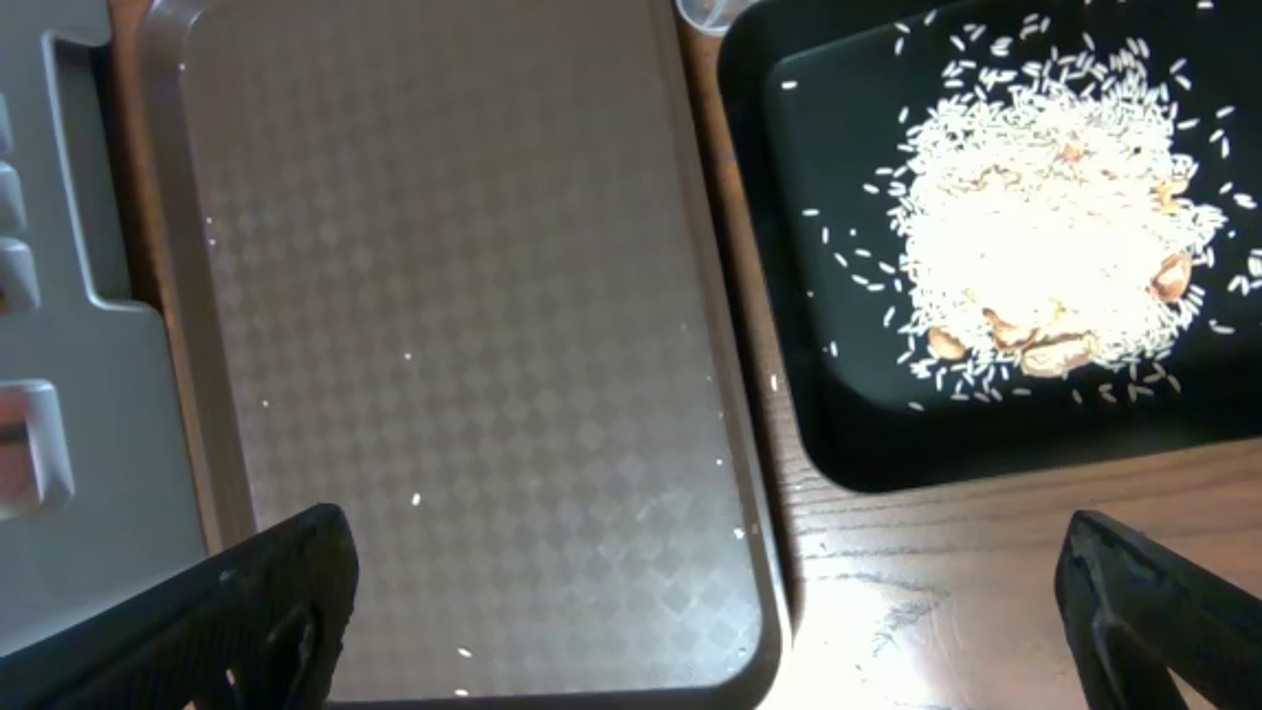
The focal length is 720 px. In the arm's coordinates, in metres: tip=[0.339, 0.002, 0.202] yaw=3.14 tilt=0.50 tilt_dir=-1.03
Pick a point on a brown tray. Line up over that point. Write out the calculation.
Brown tray: pixel (462, 372)
Where the gripper would land: (836, 392)
Error right in the image ≈ -0.179 m
Error up in the image ≈ 0.003 m
Image right, in the arm's axes = (cos(yaw), sin(yaw)) = (cos(3.14), sin(3.14)) = (-1.000, 0.002)
Image up, in the arm's axes = (-sin(yaw), cos(yaw)) = (-0.002, -1.000)
Move = error right · image right + error up · image up = -0.179 · (-1.000, 0.002) + 0.003 · (-0.002, -1.000) = (0.179, -0.003) m
Target = tip + move = (0.339, 0.002) + (0.179, -0.003) = (0.518, -0.001) m
Length of the move = √(0.179² + (-0.003)²) = 0.179 m
Lined up before the move (within 0.02 m)? 0.179 ≥ 0.02, so no
